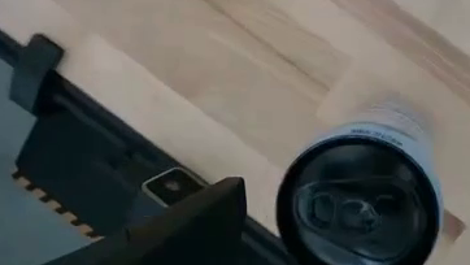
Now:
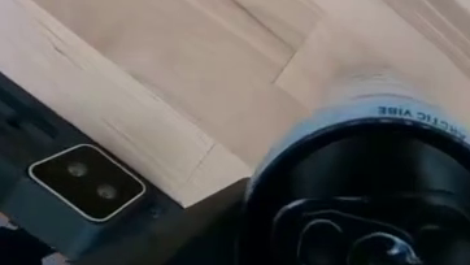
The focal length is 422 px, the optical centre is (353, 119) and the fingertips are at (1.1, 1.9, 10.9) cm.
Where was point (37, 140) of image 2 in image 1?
[144, 166]
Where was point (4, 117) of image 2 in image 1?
[121, 149]
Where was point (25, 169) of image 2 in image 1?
[139, 186]
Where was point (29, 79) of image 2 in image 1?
[137, 122]
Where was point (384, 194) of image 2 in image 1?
[356, 178]
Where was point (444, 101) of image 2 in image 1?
[448, 122]
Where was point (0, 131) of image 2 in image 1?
[121, 160]
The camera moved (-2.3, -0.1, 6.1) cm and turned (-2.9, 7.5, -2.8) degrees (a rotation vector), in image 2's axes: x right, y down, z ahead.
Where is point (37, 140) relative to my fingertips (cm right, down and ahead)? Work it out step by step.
Same point in image 1: (144, 166)
Lens distortion: small, but the shift is too small to rely on once the turn is undone
Depth ≈ 21.9 cm
Right of the camera ≈ -16.7 cm
Down from the camera ≈ 1.1 cm
Offset = (right, down, depth) - fingertips = (-16.7, 1.1, 21.9) - (1.1, 1.9, 10.9) = (-17.8, -0.8, 11.0) cm
If I closed now, would that point be between the fingertips? no
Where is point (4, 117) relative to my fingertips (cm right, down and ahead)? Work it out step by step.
Same point in image 1: (121, 149)
Lens distortion: small
With the camera's turn undone = (121, 149) rotated by (2.9, -7.5, 2.8) degrees = (43, 115)
Disparity in x = 43 - 4 = 39 px
Pixels from centre = 43 - 353 = -310 px
Depth = (focal length × move right - pixels from centre × move ahead) / disparity = (422 × (-2.3) - (-310) × 6.1) / 39 = (-970.6 - (-1891)) / 39 = 920.4 / 39 = 23.6 cm
Right of the camera ≈ -19.8 cm
Down from the camera ≈ -0.1 cm
Offset = (right, down, depth) - fingertips = (-19.8, -0.1, 23.6) - (1.1, 1.9, 10.9) = (-20.9, -2.0, 12.7) cm
If I closed now, would that point be between the fingertips? no
